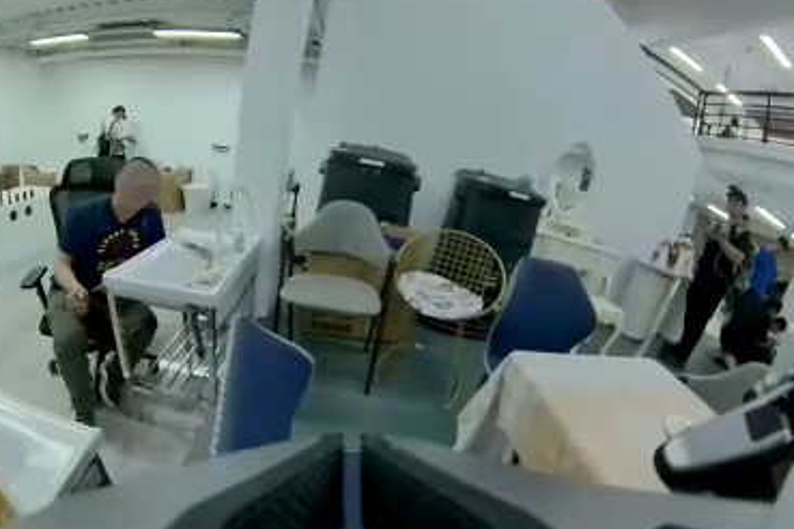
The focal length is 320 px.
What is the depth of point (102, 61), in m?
3.774
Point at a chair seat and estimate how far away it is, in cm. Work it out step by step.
Position in the image: (308, 291)
Edge pixels: (284, 284), (379, 301)
Size in the image = √((379 − 284)² + (301 − 284)²) = 97 px
Real size ≈ 41.7 cm
Distance = focal length × real size / size in the image = 320 × 41.7 / 97 = 137.6 cm
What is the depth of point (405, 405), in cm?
141.8
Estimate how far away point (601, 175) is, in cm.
240.2
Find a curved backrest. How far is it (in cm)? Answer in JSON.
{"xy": [547, 312], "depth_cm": 104.8}
